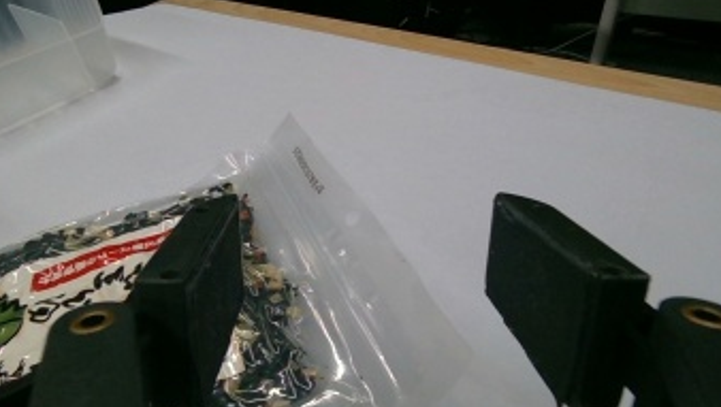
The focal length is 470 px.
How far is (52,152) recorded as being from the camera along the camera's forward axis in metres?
0.33

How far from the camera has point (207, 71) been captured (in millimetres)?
408

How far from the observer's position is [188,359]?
6.9 cm

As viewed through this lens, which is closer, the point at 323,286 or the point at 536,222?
the point at 536,222

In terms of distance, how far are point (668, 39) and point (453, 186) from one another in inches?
77.16

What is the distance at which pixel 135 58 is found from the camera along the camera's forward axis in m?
0.44

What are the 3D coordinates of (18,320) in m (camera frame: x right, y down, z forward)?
(-0.149, 0.051, 0.191)

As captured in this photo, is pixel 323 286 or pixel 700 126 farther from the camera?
pixel 700 126

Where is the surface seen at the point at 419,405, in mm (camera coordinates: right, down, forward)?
(21, 75, 175)

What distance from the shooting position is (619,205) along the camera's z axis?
248mm

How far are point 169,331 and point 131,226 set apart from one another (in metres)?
0.19

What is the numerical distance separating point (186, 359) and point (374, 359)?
0.13m

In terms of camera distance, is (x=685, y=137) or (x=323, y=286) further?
(x=685, y=137)

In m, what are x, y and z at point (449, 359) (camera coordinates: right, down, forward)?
(0.035, 0.062, 0.189)

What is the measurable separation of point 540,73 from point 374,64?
0.434 ft

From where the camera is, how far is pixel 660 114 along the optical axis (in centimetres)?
30.6

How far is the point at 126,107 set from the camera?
369 millimetres

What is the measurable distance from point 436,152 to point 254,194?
4.51 inches

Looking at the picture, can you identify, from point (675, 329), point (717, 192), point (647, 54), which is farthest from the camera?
point (647, 54)

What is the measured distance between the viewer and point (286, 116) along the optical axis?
1.081 feet

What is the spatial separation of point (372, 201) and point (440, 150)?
0.06 meters

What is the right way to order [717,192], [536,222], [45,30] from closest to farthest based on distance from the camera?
[536,222] → [717,192] → [45,30]

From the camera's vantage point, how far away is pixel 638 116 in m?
0.31
